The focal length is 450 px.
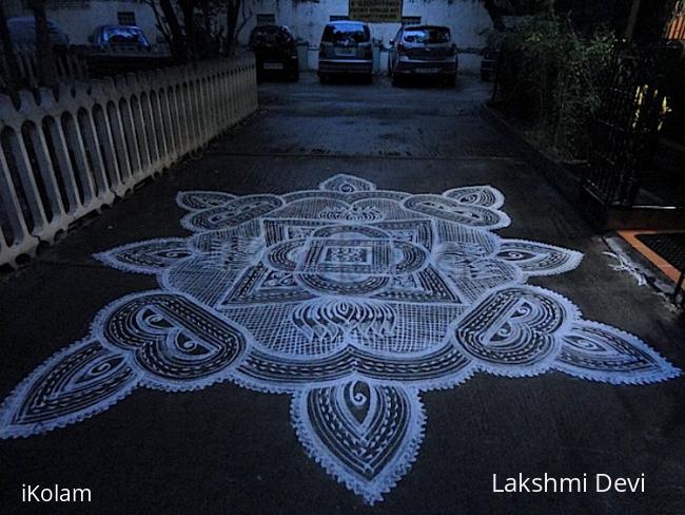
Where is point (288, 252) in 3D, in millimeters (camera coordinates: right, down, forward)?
(-362, -32, 2988)

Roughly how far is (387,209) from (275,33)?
11151 mm

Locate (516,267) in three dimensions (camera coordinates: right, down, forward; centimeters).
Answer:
(111, 6, 286)

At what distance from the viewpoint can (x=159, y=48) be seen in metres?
13.1

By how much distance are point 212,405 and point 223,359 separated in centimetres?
27

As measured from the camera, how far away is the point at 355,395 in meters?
1.83

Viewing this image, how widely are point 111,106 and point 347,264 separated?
2447 mm

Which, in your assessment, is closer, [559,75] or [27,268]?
[27,268]

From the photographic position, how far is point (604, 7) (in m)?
6.69

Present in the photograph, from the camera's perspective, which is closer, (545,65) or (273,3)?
(545,65)

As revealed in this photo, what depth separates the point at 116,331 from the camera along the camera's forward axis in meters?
2.17

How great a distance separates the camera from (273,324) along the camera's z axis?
226 centimetres

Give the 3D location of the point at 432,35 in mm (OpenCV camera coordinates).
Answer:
(2371, -5838, 11805)

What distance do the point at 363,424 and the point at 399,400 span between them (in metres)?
0.20

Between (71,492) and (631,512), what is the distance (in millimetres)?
1787

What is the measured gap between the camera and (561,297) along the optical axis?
99.5 inches

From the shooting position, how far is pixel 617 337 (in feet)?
7.22

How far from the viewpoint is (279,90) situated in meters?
11.5

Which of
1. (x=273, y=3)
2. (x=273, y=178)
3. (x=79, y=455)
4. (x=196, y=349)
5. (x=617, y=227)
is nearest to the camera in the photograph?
(x=79, y=455)

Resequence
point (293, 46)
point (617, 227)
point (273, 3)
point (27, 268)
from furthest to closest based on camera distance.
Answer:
point (273, 3), point (293, 46), point (617, 227), point (27, 268)

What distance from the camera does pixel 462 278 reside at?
8.93 feet

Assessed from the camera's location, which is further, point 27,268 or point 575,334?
point 27,268

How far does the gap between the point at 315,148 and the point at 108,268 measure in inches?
135
